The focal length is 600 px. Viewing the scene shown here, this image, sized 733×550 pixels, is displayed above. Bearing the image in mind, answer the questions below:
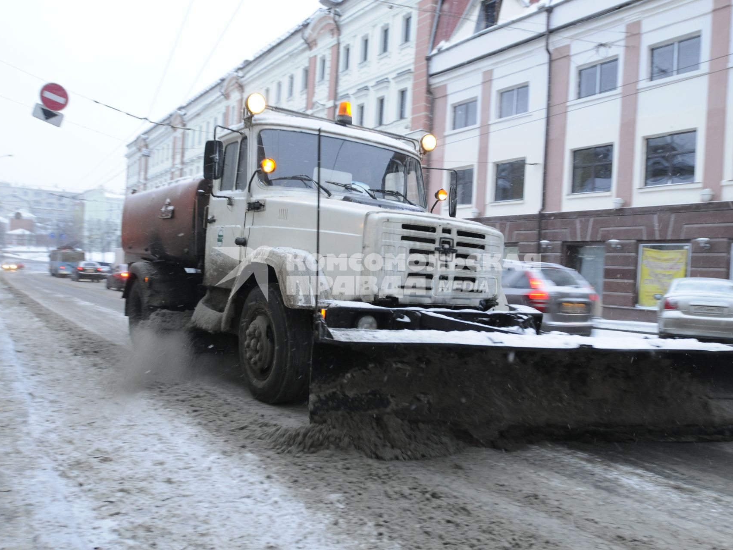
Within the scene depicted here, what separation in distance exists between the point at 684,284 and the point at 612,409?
353 inches

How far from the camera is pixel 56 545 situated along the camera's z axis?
2.48m

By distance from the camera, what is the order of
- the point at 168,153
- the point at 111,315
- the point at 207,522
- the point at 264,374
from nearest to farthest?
the point at 207,522 → the point at 264,374 → the point at 111,315 → the point at 168,153

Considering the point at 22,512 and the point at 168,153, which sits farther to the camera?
the point at 168,153

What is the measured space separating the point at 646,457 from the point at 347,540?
7.82ft

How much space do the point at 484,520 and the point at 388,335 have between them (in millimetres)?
1189

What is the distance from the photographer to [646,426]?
4259mm

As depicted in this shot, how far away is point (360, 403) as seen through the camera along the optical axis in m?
3.79

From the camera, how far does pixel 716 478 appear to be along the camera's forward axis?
3580 mm

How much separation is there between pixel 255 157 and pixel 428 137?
6.42 ft

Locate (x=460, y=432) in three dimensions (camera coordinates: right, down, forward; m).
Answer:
(0.63, 1.05, 3.98)

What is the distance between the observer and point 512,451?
156 inches

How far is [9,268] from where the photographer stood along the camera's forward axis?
5913 cm

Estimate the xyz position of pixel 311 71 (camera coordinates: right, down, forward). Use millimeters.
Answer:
(-2995, -11167, 32956)

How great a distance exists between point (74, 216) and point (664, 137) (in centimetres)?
7283

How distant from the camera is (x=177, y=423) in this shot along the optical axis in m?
4.38

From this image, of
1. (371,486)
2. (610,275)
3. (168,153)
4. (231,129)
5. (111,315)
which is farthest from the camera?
(168,153)

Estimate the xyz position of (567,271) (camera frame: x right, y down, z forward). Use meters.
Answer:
(3.47, -0.07, 10.26)

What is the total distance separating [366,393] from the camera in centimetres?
378

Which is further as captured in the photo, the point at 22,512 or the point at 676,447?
the point at 676,447

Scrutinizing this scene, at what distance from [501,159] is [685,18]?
7314mm

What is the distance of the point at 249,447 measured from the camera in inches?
150

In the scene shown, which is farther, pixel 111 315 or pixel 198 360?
pixel 111 315
